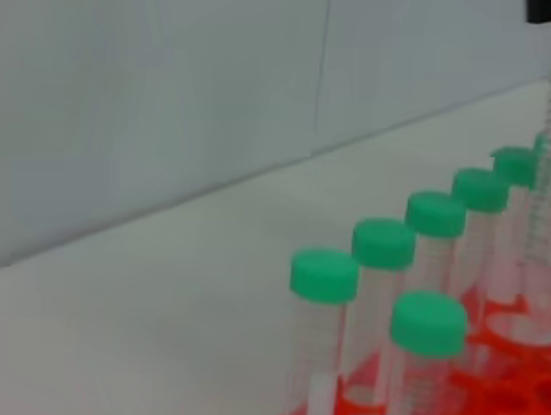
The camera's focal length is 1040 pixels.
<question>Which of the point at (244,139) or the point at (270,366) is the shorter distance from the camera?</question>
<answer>the point at (270,366)</answer>
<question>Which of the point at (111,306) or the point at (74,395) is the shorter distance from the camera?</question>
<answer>the point at (74,395)</answer>
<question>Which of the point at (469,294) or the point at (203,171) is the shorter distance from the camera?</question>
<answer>the point at (469,294)</answer>
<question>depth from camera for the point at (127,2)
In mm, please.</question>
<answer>563mm</answer>
